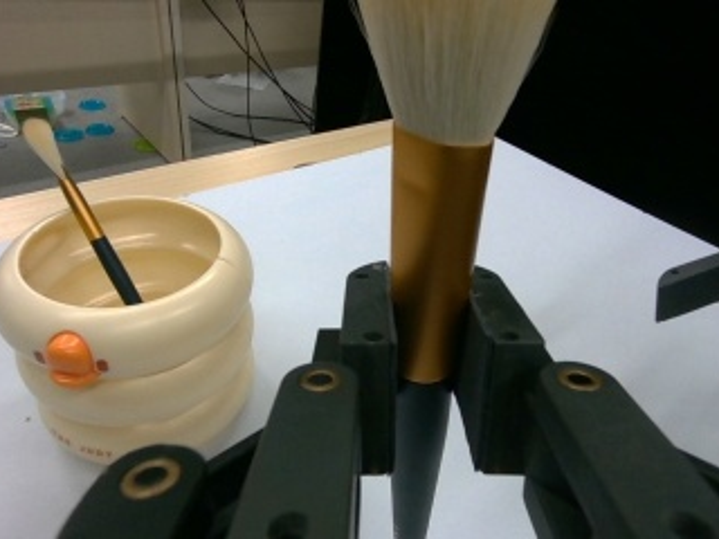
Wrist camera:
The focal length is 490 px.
1. how far away is pixel (562,308) from the camera in this shot
I need it in cm.
32.5
2. At which pixel can you see the cream cup, and how far away, in cm?
(122,322), 23.0 cm
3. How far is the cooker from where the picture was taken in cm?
not visible
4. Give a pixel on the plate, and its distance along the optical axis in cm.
not in view
5. Distance of pixel (212,135) from the lens in cm?
165.7
6. Using depth, how far is the big brush at (441,225) from pixel (257,387) in cm?
27.7
